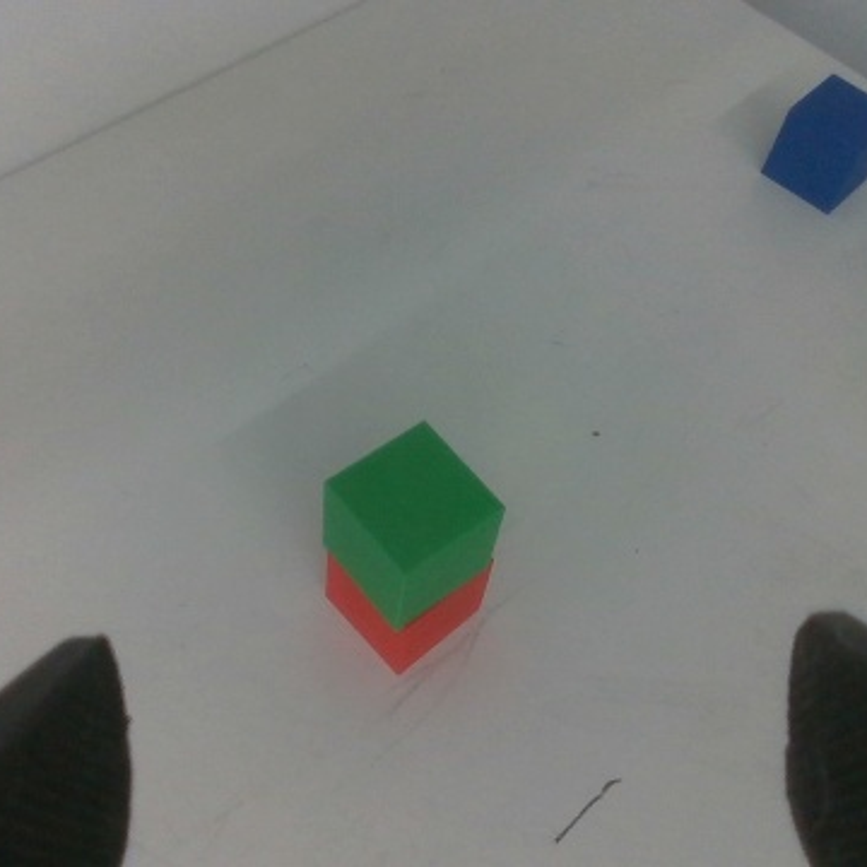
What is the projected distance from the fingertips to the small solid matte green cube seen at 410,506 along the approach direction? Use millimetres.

255 millimetres.

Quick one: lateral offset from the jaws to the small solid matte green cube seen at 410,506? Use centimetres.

1.1 centimetres left.

